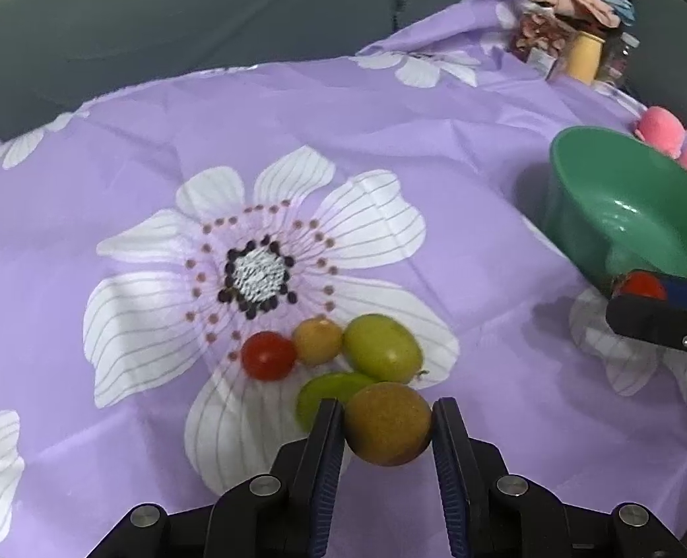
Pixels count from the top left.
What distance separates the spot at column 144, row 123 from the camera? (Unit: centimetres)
It's about 37.6 centimetres away.
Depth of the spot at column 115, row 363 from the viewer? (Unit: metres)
That's 0.182 metres.
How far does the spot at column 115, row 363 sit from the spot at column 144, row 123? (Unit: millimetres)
I'd say 300 millimetres.
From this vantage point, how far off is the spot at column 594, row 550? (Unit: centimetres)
It's 5.3 centimetres away.
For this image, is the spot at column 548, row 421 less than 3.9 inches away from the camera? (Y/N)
N
